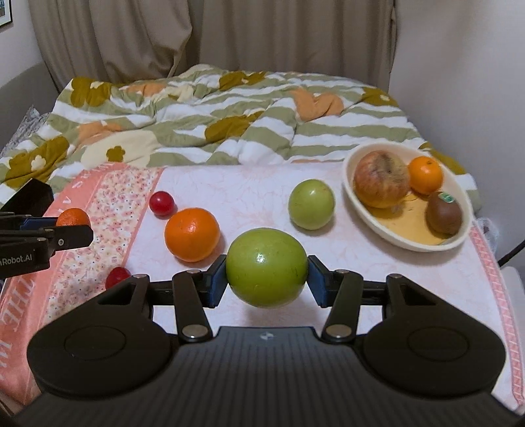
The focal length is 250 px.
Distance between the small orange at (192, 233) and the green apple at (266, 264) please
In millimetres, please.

132 millimetres

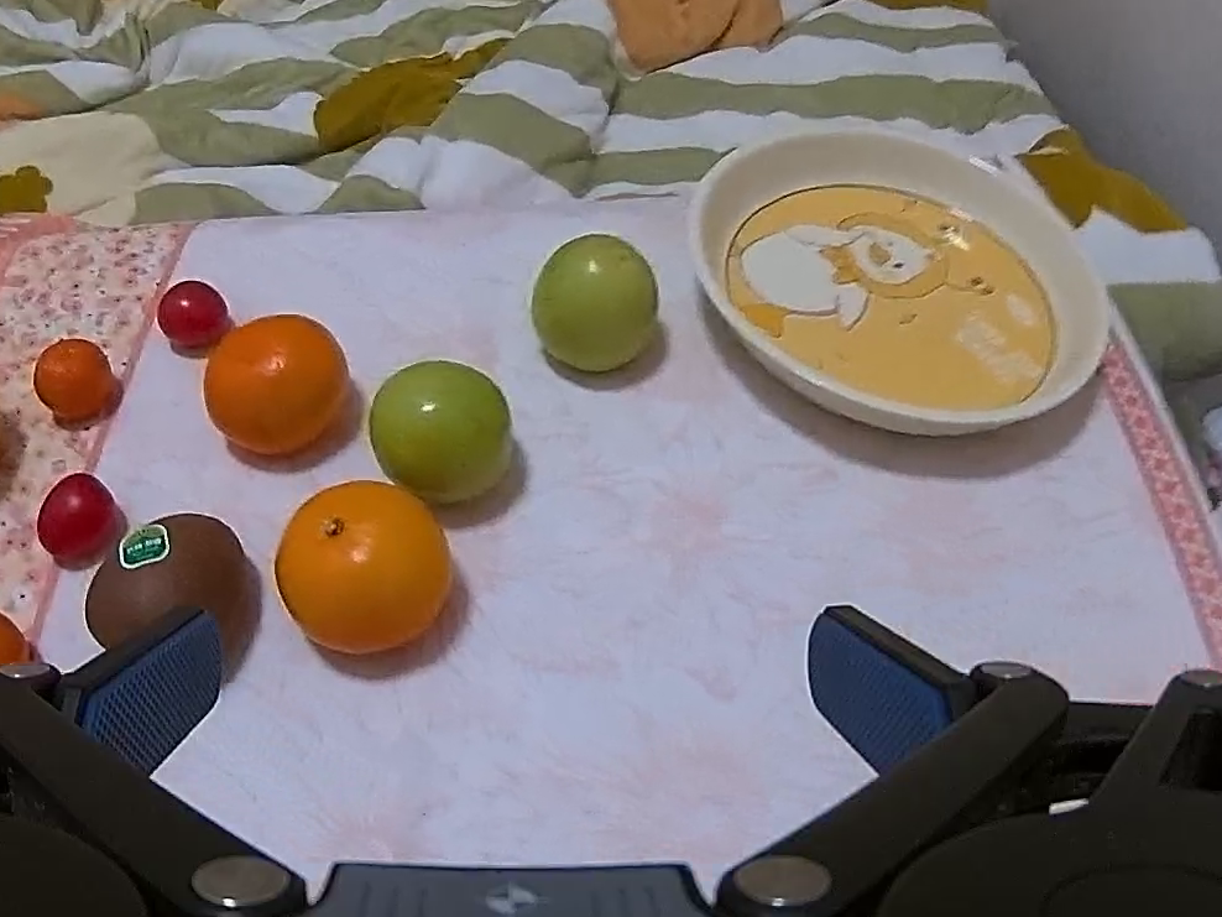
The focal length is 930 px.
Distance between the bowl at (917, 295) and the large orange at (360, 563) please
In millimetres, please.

283 millimetres

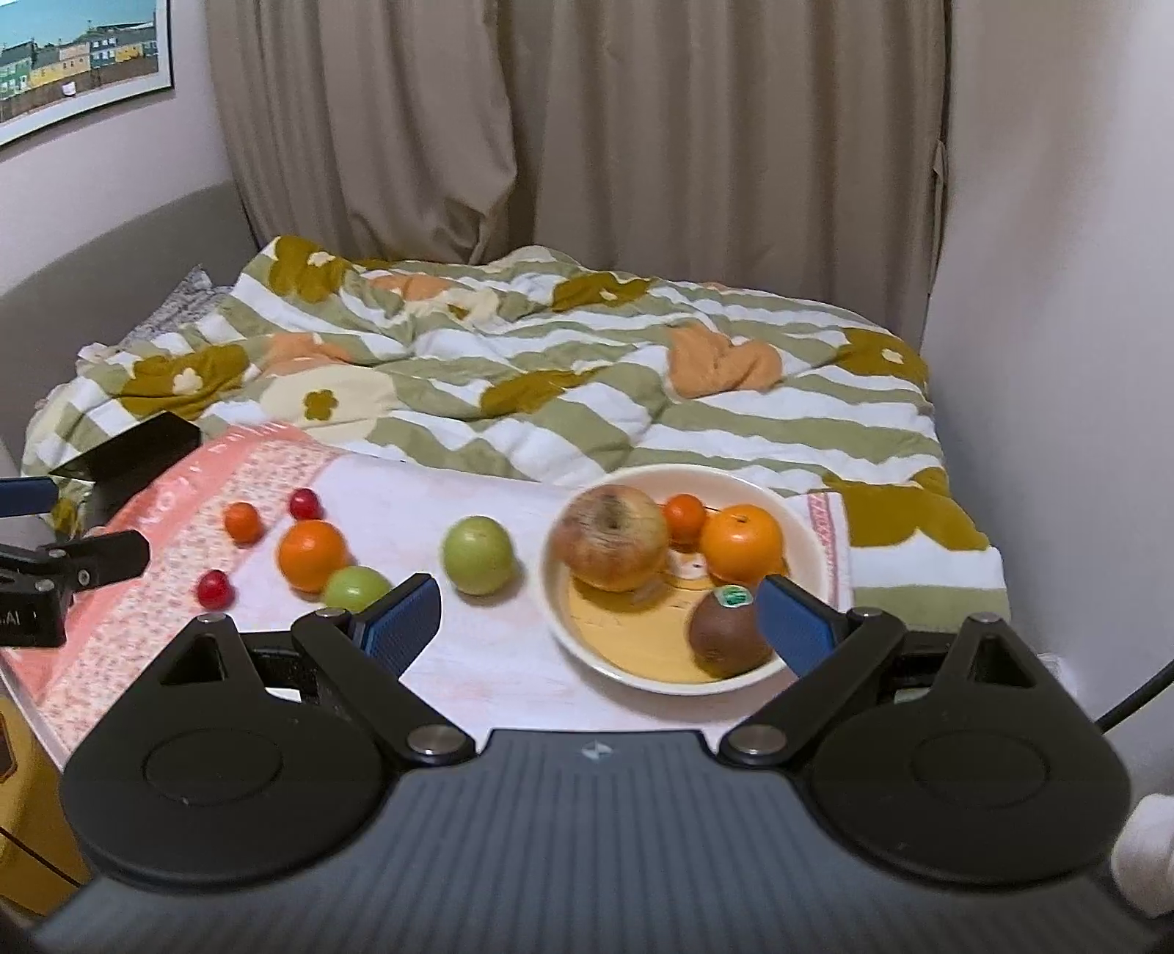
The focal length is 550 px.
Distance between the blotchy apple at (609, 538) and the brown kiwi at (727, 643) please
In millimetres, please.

97 millimetres

